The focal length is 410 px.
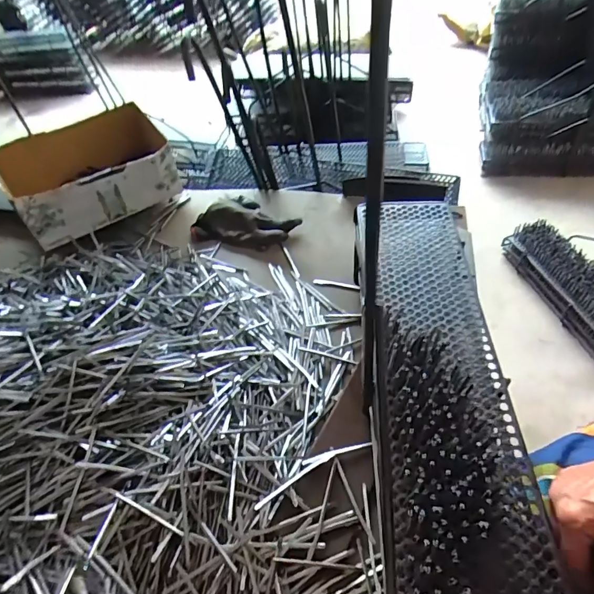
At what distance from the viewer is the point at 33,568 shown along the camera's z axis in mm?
446

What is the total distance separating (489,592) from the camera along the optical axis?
1.093 feet

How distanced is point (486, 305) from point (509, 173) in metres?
0.67

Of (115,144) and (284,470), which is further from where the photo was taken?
(115,144)

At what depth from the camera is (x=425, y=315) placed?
1.647 ft

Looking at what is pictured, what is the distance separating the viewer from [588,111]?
135.4cm

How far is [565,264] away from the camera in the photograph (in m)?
1.11

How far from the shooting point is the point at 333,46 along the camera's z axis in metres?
1.31

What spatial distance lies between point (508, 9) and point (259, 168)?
152.2cm

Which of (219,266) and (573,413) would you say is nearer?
(219,266)

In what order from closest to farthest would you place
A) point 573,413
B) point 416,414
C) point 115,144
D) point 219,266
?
point 416,414 → point 219,266 → point 115,144 → point 573,413

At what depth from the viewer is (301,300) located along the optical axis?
2.116ft

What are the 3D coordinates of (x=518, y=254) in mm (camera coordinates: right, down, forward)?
(690, -135, 1228)

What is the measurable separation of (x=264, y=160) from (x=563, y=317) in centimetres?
93.7

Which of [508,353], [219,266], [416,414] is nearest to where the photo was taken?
[416,414]

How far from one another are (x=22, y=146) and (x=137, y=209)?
0.22 m

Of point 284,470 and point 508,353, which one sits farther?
point 508,353

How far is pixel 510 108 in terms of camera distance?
4.765ft

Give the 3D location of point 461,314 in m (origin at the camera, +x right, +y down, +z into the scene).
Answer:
(0.205, 0.021, 0.498)

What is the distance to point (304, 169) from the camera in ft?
3.30

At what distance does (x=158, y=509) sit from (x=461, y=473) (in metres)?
0.31

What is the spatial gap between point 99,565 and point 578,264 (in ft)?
4.09

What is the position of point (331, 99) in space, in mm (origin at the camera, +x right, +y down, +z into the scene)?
(108, -622, 1245)
